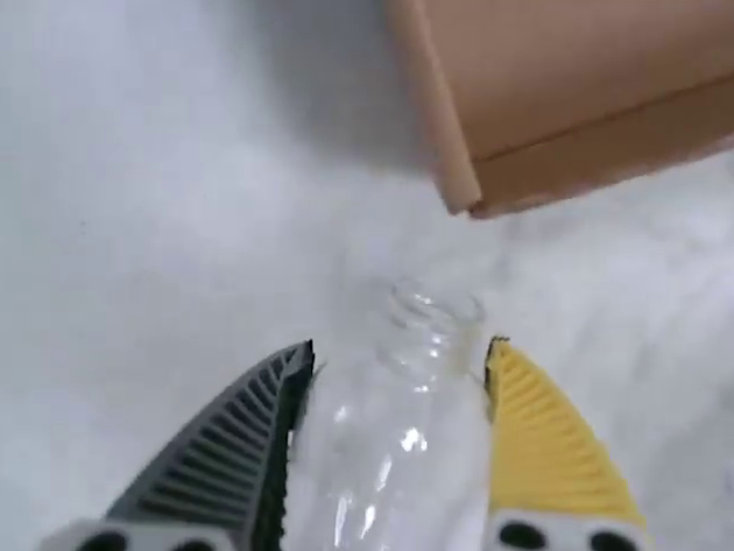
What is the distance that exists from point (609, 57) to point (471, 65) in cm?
3.5

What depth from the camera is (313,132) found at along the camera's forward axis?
14.1 cm

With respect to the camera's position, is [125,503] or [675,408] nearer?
[125,503]

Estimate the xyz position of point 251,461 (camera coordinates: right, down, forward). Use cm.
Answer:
(-2.0, 3.2, 9.1)

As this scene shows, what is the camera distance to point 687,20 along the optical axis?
0.429ft

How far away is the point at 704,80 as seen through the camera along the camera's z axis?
13.4 cm

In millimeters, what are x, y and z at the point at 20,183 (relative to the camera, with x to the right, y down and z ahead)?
(-95, -25, 146)

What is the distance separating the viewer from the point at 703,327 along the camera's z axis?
0.149m

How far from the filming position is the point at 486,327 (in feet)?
0.496

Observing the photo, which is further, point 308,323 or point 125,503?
point 308,323

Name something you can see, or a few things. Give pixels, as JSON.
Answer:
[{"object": "bare bottle", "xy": [392, 447]}]

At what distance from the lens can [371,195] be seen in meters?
0.144

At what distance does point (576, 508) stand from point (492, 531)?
0.015 metres

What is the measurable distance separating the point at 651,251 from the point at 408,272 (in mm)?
67

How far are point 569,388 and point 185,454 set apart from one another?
0.111 m

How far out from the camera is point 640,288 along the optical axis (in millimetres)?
148

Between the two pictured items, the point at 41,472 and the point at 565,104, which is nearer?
the point at 565,104

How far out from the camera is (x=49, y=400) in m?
0.159
